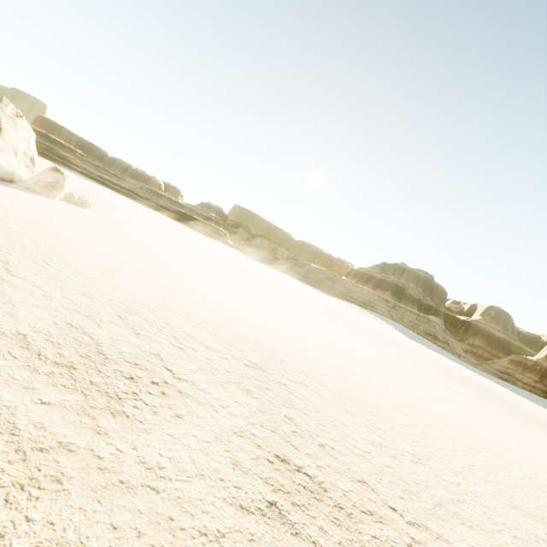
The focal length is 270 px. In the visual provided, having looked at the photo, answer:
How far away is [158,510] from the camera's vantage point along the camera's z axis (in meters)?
2.27

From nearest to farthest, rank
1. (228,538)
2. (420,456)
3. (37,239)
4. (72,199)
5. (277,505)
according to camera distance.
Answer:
1. (228,538)
2. (277,505)
3. (420,456)
4. (37,239)
5. (72,199)

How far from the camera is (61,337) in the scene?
3.88 meters

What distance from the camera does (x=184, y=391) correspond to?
399 cm

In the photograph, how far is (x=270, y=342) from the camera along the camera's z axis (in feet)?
27.9

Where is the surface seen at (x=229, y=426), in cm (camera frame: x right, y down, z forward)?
(-60, 208, 371)

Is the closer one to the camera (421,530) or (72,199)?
(421,530)

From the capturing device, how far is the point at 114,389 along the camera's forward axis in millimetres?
3379

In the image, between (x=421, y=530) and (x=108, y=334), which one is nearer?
(x=421, y=530)

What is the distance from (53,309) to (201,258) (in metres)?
18.1

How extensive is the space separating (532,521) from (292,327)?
28.0ft

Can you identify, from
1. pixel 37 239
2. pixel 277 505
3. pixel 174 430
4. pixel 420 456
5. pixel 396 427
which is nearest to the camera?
pixel 277 505

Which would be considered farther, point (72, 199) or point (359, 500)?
point (72, 199)

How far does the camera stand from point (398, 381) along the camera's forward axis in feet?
38.7

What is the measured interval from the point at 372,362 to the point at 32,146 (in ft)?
74.4

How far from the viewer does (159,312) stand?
6562mm

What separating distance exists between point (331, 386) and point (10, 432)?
6.32 meters

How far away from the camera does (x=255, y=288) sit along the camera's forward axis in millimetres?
19875

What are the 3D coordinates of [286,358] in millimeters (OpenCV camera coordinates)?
(373, 2393, 7695)

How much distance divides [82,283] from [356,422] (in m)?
6.69

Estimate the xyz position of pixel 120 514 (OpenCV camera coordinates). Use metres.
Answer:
(-1.18, 1.86, 2.12)

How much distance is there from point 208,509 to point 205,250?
31.6 meters

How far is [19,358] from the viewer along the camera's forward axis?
315cm
